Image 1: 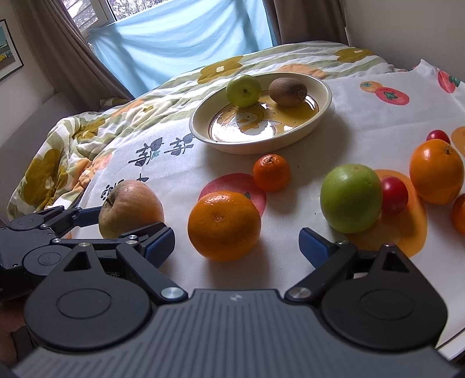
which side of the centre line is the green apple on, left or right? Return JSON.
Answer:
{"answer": "right"}
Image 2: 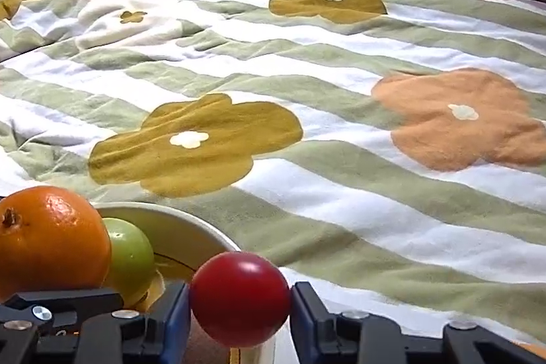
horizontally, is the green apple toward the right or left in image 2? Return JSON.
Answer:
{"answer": "left"}
